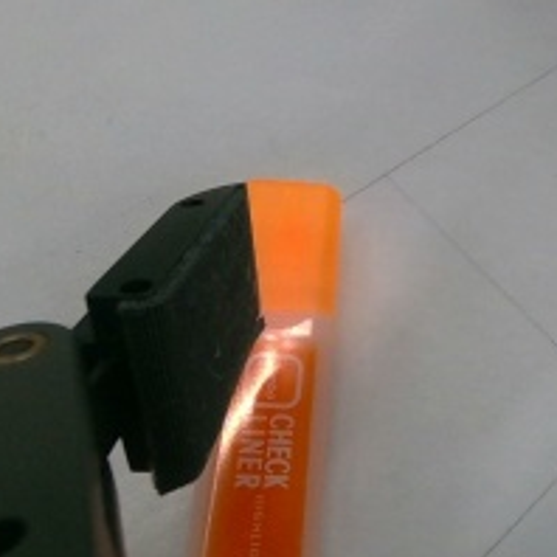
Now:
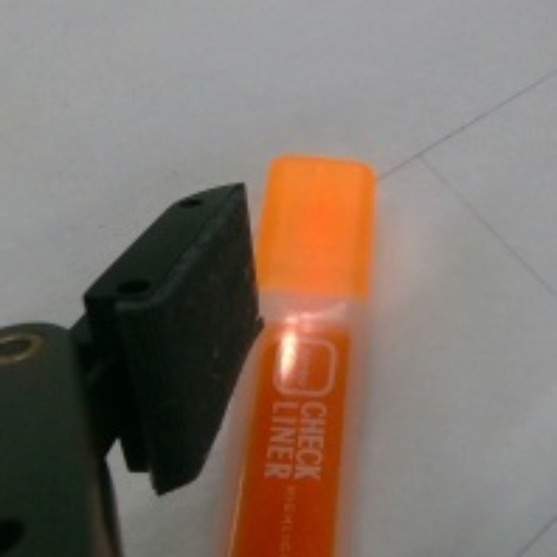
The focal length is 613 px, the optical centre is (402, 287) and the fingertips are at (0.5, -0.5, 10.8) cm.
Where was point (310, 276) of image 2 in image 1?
[279, 294]
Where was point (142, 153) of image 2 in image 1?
[118, 179]
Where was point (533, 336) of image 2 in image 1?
[497, 346]
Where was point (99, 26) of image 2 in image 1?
[78, 57]
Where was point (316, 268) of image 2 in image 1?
[285, 287]
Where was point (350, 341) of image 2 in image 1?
[317, 356]
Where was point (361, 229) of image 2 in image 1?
[328, 248]
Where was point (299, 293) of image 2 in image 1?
[269, 311]
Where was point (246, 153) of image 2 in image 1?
[218, 177]
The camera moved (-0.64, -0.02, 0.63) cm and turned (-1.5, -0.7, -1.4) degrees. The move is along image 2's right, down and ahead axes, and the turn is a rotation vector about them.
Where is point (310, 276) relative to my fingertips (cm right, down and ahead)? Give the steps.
Match in image 1: (279, 294)
Lens distortion: small
Without the rotation = (279, 294) rotated by (1.5, 0.7, 1.4) degrees = (287, 275)
Disparity in x = 287 - 310 = -23 px
Pixels from centre = 287 - 402 = -115 px
Depth = (focal length · move right - pixels from centre · move ahead) / disparity = (613 · (-0.64) - (-115) · 0.63) / (-23) = (-392.32 - (-72.45)) / (-23) = -319.87 / (-23) = 13.9 cm
Right of the camera = (x - centre x) · depth / focal length = (310 - 402) · 13.9 / 613 = -2.1 cm
Down from the camera = (y - centre y) · depth / focal length = (276 - 287) · 13.9 / 613 = -0.2 cm
From the fingertips = (right, down, depth) - fingertips = (-2.1, -0.2, 13.9) - (0.5, -0.5, 10.8) = (-2.6, 0.3, 3.1) cm
Is that point where the fingertips would close? no
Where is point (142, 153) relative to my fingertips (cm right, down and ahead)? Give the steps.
Match in image 1: (118, 179)
Lens distortion: small
Without the rotation = (118, 179) rotated by (1.5, 0.7, 1.4) degrees = (129, 156)
Disparity in x = 129 - 142 = -13 px
Pixels from centre = 129 - 402 = -273 px
Depth = (focal length · move right - pixels from centre · move ahead) / disparity = (613 · (-0.64) - (-273) · 0.63) / (-13) = (-392.32 - (-171.99)) / (-13) = -220.33 / (-13) = 16.9 cm
Right of the camera = (x - centre x) · depth / focal length = (142 - 402) · 16.9 / 613 = -7.2 cm
Down from the camera = (y - centre y) · depth / focal length = (153 - 287) · 16.9 / 613 = -3.7 cm
From the fingertips = (right, down, depth) - fingertips = (-7.2, -3.7, 16.9) - (0.5, -0.5, 10.8) = (-7.7, -3.2, 6.1) cm
Is that point where the fingertips would close? no
